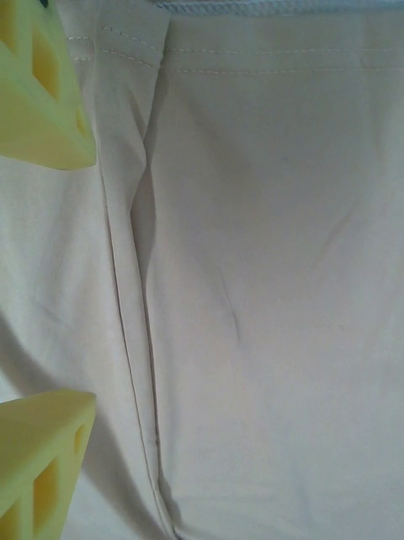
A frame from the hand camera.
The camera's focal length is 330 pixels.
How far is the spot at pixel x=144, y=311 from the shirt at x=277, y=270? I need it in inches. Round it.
3 in
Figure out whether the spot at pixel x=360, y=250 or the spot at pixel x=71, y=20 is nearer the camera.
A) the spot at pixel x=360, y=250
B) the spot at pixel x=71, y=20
B) the spot at pixel x=71, y=20
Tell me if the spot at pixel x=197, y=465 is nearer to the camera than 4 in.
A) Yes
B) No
B) No
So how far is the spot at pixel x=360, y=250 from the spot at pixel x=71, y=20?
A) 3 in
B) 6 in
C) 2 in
B) 6 in
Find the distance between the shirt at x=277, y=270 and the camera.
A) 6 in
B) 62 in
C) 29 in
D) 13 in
A) 6 in
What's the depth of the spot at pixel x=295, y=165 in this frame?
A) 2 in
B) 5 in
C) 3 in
B) 5 in
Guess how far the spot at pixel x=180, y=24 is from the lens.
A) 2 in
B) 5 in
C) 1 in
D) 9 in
B) 5 in
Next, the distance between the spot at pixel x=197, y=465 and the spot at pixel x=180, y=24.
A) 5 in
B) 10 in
B) 10 in
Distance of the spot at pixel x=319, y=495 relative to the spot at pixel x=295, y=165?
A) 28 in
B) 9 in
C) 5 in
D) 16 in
B) 9 in
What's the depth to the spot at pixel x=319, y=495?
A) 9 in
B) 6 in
A) 9 in
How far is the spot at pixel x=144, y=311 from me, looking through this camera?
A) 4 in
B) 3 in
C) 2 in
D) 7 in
D) 7 in
